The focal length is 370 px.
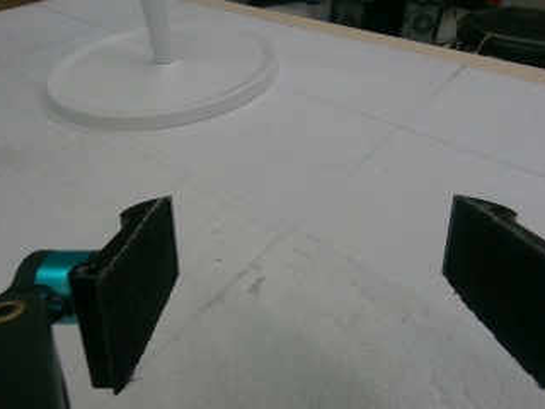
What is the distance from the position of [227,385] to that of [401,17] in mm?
1756

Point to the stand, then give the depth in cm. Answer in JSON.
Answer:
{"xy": [164, 72], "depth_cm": 32.3}

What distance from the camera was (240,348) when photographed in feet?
0.483

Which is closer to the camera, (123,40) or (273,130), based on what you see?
(273,130)

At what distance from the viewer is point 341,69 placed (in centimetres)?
34.1

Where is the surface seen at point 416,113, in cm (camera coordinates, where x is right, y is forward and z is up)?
(10.8, 27.6, 6.8)

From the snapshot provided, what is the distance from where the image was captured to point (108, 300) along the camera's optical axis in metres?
0.067

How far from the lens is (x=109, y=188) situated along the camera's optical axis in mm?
226

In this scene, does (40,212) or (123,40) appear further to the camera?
(123,40)

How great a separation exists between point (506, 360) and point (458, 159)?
0.131 metres

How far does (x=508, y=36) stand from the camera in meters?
0.898

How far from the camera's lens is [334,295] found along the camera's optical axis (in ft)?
0.537

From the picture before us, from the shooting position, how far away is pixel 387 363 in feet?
0.460

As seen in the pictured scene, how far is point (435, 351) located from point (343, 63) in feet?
0.921

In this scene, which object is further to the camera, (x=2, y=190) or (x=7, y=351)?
(x=2, y=190)

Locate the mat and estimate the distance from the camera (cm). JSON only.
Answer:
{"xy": [312, 324], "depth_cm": 15.4}

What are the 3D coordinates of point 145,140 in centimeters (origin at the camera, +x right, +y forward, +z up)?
(-9.1, 26.5, 4.6)

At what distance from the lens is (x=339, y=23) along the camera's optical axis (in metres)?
1.575

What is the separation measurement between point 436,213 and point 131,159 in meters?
0.193
